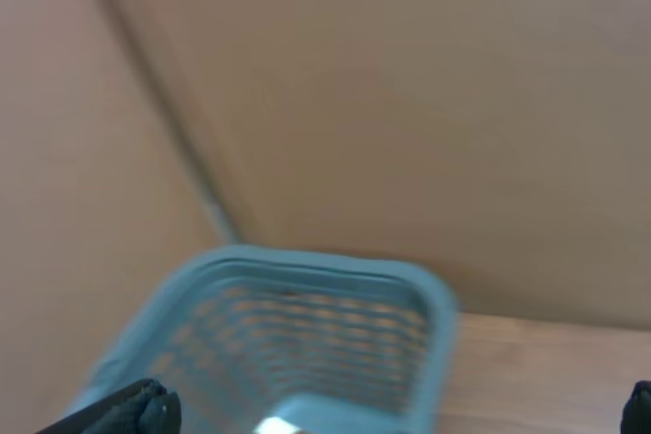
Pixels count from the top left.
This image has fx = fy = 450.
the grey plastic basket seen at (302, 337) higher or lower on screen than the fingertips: higher
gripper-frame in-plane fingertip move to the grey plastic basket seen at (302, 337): 9.6 cm to the left; 25.2 cm down
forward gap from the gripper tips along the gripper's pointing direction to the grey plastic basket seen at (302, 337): 35.5 cm
